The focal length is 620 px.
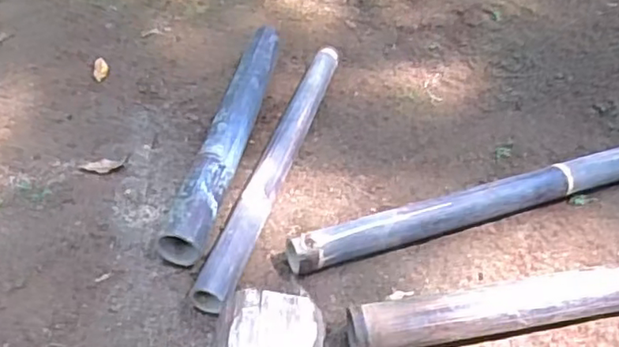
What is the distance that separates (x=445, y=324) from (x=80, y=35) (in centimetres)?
98.6

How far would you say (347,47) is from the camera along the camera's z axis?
4.665 ft

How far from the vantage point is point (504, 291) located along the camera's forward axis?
892 millimetres

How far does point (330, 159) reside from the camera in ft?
3.759

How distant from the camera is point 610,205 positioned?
3.666ft

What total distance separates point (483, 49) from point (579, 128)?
0.933 ft

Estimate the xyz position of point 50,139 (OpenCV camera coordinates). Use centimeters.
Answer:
(-46.7, -6.2, 112.2)

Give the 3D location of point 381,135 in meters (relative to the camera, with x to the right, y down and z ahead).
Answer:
(0.140, -0.074, 1.209)

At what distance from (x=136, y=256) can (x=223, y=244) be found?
5.65 inches

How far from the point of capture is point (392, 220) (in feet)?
3.166

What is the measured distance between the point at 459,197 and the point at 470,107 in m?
0.341

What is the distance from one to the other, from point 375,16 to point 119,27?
595 millimetres

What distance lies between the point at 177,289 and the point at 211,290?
80mm

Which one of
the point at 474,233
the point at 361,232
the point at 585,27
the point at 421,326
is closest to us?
the point at 421,326

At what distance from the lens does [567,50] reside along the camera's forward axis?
1429mm

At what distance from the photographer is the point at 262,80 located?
1187 millimetres

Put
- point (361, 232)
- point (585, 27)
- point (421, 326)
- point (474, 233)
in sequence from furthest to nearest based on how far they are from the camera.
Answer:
1. point (585, 27)
2. point (474, 233)
3. point (361, 232)
4. point (421, 326)

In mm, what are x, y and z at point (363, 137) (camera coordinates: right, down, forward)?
(104, -69, 1199)

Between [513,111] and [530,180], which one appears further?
[513,111]

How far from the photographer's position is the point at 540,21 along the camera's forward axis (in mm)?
1512

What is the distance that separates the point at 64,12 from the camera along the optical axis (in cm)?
141.0

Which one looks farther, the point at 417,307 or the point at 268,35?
the point at 268,35

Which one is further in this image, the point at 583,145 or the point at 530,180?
the point at 583,145
